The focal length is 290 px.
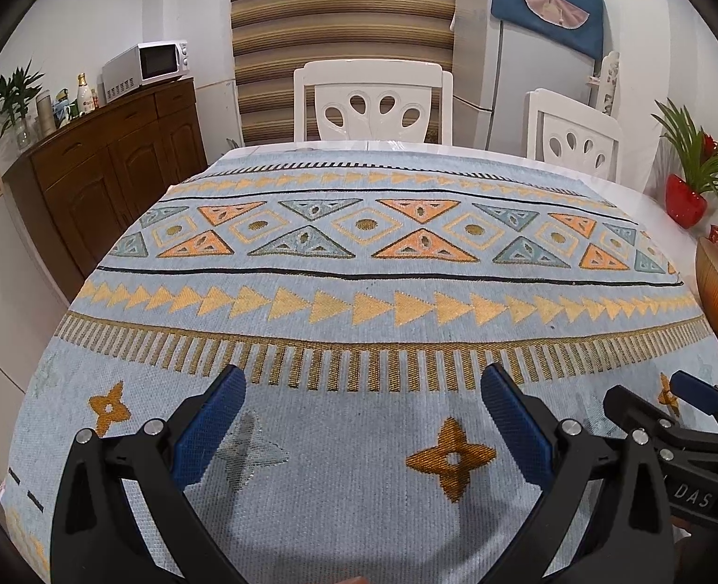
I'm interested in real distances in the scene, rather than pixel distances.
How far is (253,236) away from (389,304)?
137 mm

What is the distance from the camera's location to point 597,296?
0.189m

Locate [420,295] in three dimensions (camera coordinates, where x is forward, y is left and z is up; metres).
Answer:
(0.192, -0.042, -0.002)

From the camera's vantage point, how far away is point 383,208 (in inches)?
10.53

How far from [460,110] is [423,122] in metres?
0.767

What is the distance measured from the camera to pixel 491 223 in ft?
0.839

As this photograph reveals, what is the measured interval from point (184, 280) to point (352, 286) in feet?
0.440

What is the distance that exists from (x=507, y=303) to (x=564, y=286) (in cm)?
7.0

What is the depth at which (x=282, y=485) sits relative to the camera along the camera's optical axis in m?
0.106

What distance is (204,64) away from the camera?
1143 mm

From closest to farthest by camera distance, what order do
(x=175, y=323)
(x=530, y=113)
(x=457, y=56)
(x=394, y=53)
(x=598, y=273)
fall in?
(x=175, y=323) → (x=598, y=273) → (x=530, y=113) → (x=457, y=56) → (x=394, y=53)

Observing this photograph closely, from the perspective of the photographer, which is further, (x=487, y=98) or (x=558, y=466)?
(x=487, y=98)

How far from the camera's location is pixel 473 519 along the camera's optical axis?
0.093 meters

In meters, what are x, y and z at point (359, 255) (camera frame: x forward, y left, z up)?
(0.221, -0.001, 0.028)

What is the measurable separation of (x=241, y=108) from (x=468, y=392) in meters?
1.928

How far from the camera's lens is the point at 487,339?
6.50 inches

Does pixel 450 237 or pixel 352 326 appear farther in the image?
pixel 450 237

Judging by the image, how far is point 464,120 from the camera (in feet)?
3.478

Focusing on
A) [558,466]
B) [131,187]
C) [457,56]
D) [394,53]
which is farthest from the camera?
[394,53]

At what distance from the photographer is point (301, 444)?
0.122 m

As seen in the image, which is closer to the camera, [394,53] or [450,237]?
[450,237]

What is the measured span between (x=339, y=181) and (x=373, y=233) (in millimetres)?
107

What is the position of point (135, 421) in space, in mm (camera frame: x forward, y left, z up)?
(117, 129, -76)
